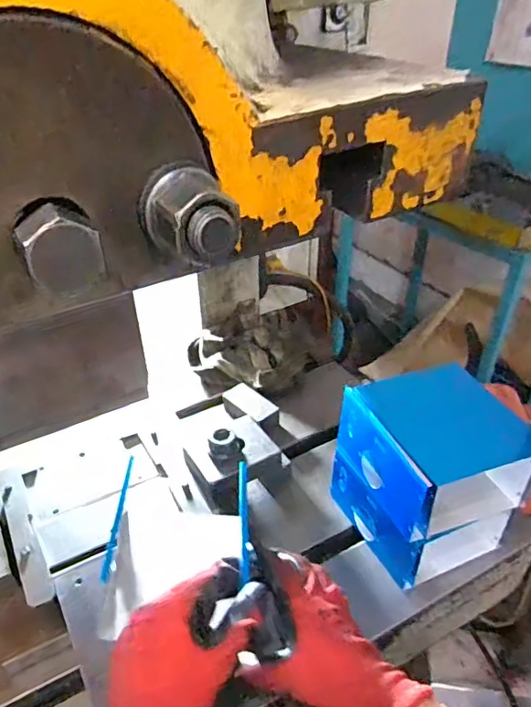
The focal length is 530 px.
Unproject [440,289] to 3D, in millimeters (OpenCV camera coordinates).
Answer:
(703, -250, 2231)

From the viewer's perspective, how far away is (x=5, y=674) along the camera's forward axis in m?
0.465

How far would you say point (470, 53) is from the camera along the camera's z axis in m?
1.611

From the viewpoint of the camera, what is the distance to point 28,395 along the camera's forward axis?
450 mm

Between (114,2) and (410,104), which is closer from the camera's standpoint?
(114,2)

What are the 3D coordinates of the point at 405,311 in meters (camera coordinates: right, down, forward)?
(0.629, -0.178, 2.485)

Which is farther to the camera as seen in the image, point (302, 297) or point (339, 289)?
point (339, 289)

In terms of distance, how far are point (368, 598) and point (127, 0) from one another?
54.1cm

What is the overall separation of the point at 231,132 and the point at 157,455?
457mm

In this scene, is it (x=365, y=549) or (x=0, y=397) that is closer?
(x=0, y=397)

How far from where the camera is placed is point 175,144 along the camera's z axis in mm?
226

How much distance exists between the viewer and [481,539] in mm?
584

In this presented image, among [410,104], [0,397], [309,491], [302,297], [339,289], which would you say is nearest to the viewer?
[410,104]

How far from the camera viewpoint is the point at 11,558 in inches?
19.80

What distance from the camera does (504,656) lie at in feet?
4.495

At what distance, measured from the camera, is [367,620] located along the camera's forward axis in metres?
0.531

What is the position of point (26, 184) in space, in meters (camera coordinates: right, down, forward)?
(-0.091, -0.064, 0.203)

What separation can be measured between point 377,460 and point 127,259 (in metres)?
0.379

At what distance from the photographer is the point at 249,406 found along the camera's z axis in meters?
0.752

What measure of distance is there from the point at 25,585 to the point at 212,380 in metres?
0.425

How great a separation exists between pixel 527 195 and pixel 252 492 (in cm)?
119.6

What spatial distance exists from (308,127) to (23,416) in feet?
1.140

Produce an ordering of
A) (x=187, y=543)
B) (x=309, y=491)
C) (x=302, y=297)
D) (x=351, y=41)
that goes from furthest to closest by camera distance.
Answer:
(x=302, y=297) → (x=351, y=41) → (x=309, y=491) → (x=187, y=543)
